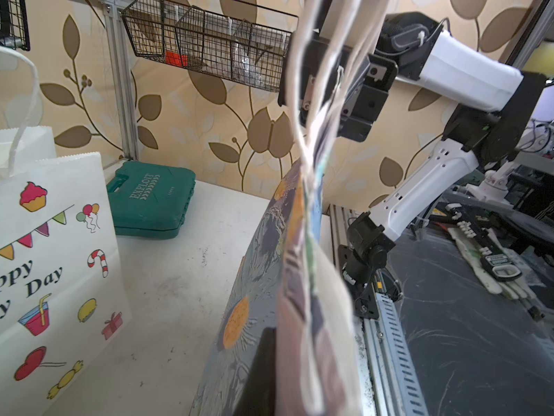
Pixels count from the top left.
Prompt: How far from the camera would you say point (380, 280) is (millimetres)?
Response: 559 mm

Prompt: Camera-to-point (495, 373) range (millimetres)?
Response: 428 mm

Prompt: what is the distance from camera to point (221, 242) minus the distance to point (518, 107)
(in millimetres)
Response: 209 mm

Prompt: depth check: point (380, 375) vs point (116, 193), which is farther
Response: Point (116, 193)

Prompt: distance from camera to point (205, 300) (millimetres)?
Response: 423 mm

Prompt: Quick check: how far is point (380, 375) from point (380, 280) (millimetres)?
Response: 214 mm

Prompt: How far apart are point (205, 300) and point (518, 107) in real space, point to point (millimetres)?
Response: 581 mm

Prompt: How long would a straight line from point (116, 193) to point (495, 373) be (millimetres)?
Response: 838 mm

